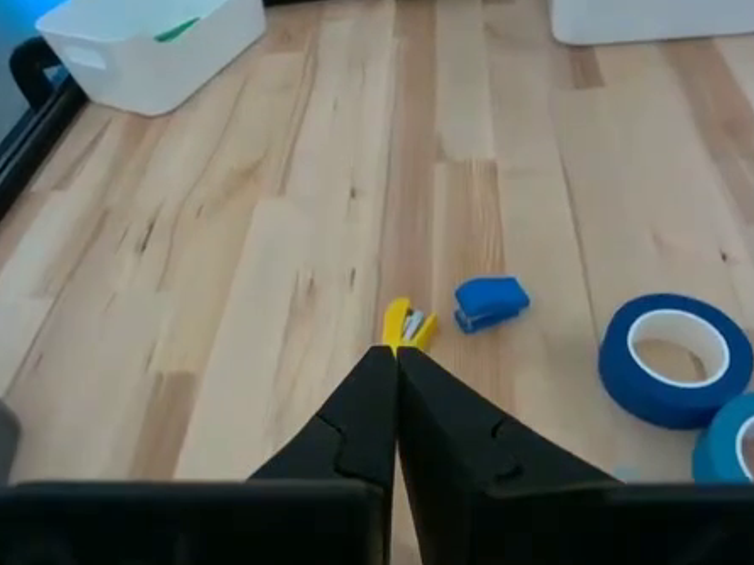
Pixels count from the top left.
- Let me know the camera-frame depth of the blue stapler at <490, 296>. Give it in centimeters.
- 29.8 cm.
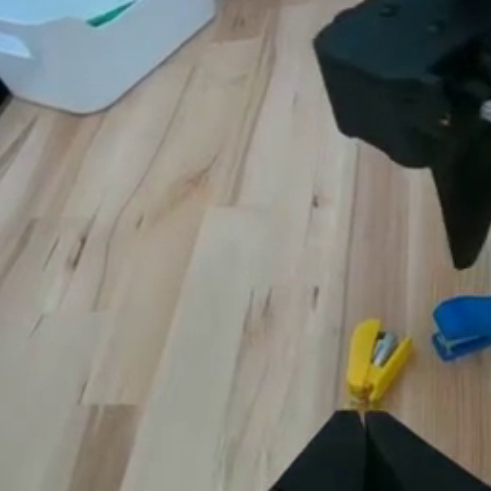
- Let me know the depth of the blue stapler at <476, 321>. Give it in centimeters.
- 29.3 cm.
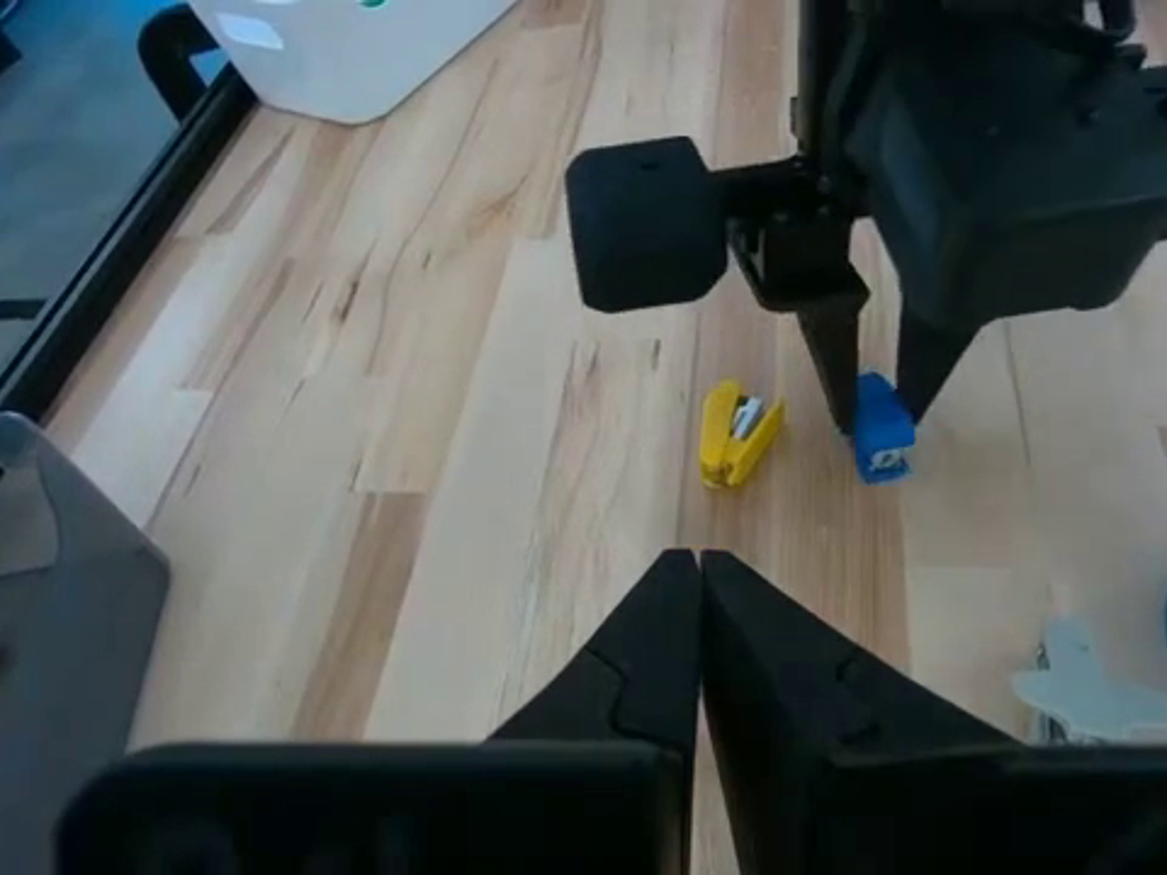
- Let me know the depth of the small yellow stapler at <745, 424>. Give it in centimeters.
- 29.0 cm.
